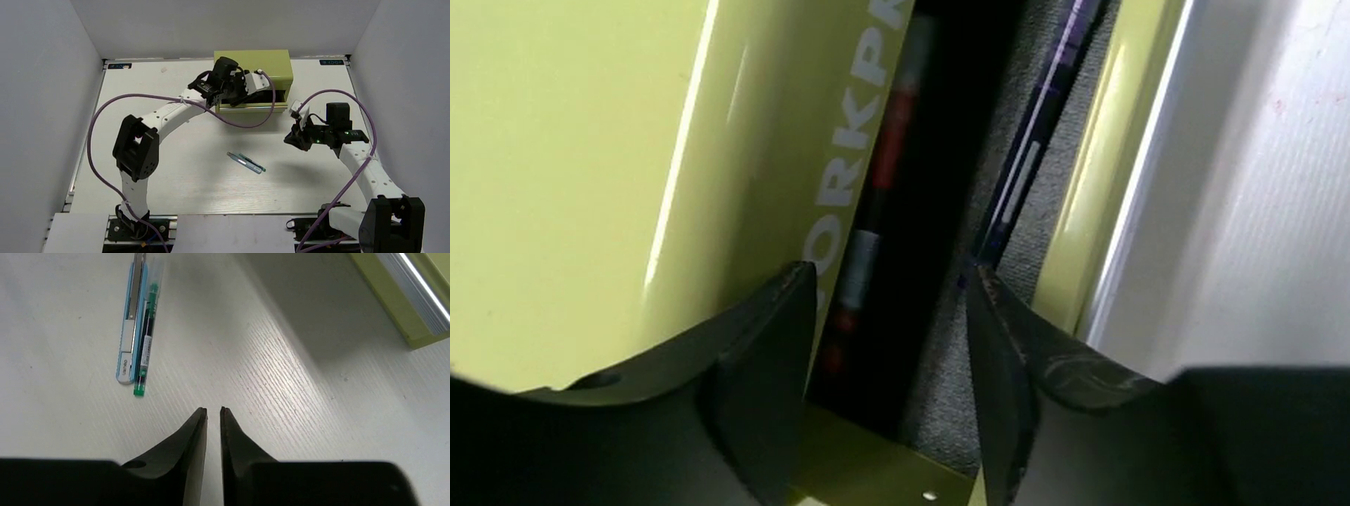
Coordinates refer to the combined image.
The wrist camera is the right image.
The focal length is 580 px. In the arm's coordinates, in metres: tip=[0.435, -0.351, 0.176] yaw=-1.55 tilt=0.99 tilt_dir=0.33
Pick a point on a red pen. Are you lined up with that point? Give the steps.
Red pen: at (888, 155)
Spot straight below the gripper: (1032, 258)
Offset right in the image ≈ -0.036 m
Offset up in the image ≈ 0.042 m
Image right, in the arm's axes = (cos(yaw), sin(yaw)) = (cos(-1.55), sin(-1.55)) = (0.021, -1.000)
Image up, in the arm's axes = (-sin(yaw), cos(yaw)) = (1.000, 0.021)
Move = offset right × image right + offset up × image up = -0.036 × (0.021, -1.000) + 0.042 × (1.000, 0.021) = (0.041, 0.037) m
Goal = tip + move = (0.435, -0.351) + (0.041, 0.037) = (0.476, -0.314) m
Distance to move = √(0.041² + 0.037²) = 0.055 m
Lined up (within 0.02 m)? 0.055 ≥ 0.02, so no
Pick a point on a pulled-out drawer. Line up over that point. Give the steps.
Pulled-out drawer: at (1124, 148)
Spot straight below the gripper: (1032, 258)
Offset right in the image ≈ 0.056 m
Offset up in the image ≈ 0.032 m
Image right, in the arm's axes = (cos(yaw), sin(yaw)) = (cos(-1.55), sin(-1.55)) = (0.021, -1.000)
Image up, in the arm's axes = (-sin(yaw), cos(yaw)) = (1.000, 0.021)
Move = offset right × image right + offset up × image up = 0.056 × (0.021, -1.000) + 0.032 × (1.000, 0.021) = (0.033, -0.055) m
Goal = tip + move = (0.435, -0.351) + (0.033, -0.055) = (0.468, -0.406) m
Distance to move = √(0.033² + (-0.055)²) = 0.064 m
Lined up before the move (within 0.02 m)? 0.064 ≥ 0.02, so no
